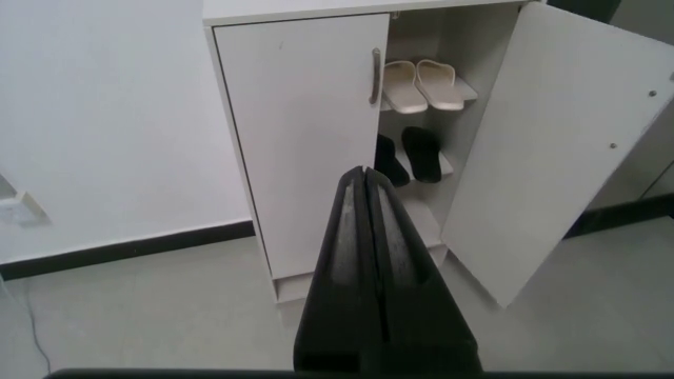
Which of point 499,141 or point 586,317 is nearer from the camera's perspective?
point 499,141

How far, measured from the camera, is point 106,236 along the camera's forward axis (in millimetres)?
1041

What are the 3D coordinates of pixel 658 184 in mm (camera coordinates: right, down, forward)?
(1125, -32, 1188)

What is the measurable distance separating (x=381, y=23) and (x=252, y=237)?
2.823ft

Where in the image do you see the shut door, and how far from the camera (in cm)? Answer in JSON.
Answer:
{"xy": [305, 137], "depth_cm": 60.9}

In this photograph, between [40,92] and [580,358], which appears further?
[580,358]

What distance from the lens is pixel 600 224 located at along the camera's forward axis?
4.151ft

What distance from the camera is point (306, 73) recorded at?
52.7 centimetres

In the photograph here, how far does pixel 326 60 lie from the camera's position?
52.2 centimetres

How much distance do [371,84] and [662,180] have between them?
4.027 feet

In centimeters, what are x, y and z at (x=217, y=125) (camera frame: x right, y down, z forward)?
(-30.0, -17.3, 87.8)

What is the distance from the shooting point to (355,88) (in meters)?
0.572

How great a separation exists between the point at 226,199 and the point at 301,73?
635mm

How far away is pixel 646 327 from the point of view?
1.030m

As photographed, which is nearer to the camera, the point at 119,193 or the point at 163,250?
the point at 119,193

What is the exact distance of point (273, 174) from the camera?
645mm

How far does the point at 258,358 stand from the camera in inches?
36.53

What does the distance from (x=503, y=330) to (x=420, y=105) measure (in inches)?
28.99
